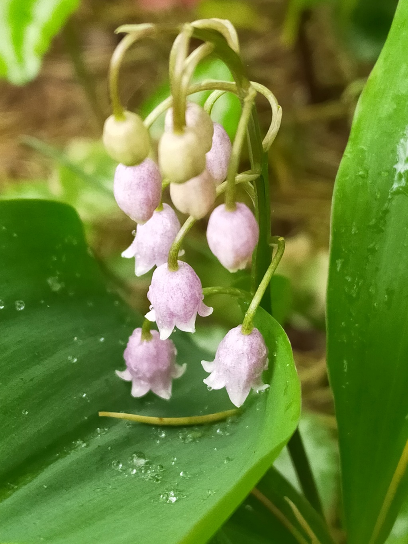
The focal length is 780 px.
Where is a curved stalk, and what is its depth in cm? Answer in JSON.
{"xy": [172, 420], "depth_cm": 8.8}
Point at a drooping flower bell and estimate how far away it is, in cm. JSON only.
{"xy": [238, 365], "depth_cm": 7.9}
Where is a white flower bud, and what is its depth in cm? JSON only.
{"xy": [218, 154], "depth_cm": 7.9}
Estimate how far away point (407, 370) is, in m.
0.09
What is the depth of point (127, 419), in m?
0.09
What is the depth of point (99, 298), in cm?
9.8
